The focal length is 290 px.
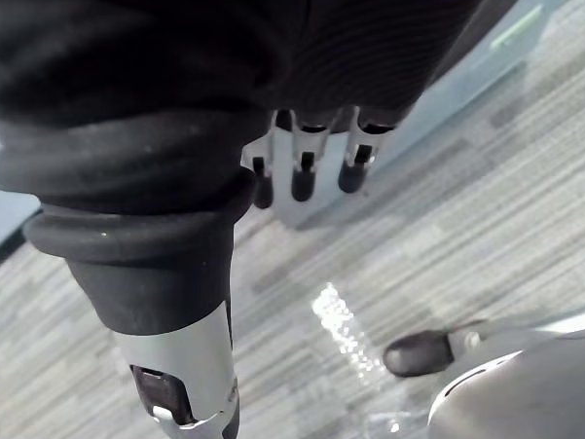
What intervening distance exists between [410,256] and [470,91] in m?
0.313

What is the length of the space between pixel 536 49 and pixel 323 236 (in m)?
0.517

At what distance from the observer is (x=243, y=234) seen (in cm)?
66.9

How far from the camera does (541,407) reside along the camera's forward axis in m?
0.189

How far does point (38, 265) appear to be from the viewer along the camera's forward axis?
868 millimetres

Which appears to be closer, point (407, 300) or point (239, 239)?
point (407, 300)

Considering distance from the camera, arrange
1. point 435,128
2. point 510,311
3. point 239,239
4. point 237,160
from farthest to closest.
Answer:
point 239,239 > point 435,128 > point 510,311 > point 237,160

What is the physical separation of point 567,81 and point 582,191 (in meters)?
0.199

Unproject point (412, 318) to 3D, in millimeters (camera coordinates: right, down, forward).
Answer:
(211, 176, 524)

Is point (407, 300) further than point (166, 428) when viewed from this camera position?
Yes

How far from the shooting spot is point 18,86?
0.036 m

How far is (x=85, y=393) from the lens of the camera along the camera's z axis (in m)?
0.697

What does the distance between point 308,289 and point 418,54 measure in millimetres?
555

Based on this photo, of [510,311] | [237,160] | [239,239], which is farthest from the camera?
[239,239]

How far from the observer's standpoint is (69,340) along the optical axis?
75.4 centimetres

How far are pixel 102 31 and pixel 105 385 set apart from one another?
0.895 metres

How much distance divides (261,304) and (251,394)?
18.0 cm

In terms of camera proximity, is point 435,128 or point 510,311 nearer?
point 510,311

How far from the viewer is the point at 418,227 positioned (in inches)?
21.70

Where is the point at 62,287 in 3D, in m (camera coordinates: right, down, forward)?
(-0.664, 0.197, 0.810)

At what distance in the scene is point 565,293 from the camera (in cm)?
46.6

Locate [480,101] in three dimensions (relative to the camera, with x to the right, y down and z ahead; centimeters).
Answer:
(35.0, -21.9, 57.9)

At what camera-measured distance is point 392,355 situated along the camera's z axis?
51.8 cm
